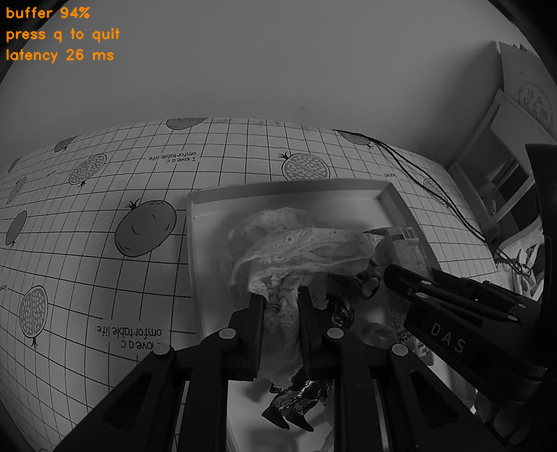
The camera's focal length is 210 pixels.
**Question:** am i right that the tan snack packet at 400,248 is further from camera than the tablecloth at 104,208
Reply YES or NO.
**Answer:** NO

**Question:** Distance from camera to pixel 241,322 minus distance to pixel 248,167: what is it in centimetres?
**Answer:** -16.1

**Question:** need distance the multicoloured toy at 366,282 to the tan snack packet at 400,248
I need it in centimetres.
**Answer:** 4.3

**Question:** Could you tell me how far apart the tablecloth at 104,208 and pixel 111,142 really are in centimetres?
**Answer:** 15.6

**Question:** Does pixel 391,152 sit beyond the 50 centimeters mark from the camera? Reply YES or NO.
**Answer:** NO

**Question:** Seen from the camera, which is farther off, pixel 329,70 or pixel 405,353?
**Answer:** pixel 329,70

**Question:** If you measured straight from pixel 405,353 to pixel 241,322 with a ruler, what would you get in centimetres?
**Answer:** 6.8

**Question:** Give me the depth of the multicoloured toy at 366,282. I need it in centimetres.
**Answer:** 14.8

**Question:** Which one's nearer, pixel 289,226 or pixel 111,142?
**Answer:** pixel 289,226

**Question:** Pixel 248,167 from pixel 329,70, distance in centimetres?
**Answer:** 24.7

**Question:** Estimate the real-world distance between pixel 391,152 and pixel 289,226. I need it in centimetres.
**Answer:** 31.9

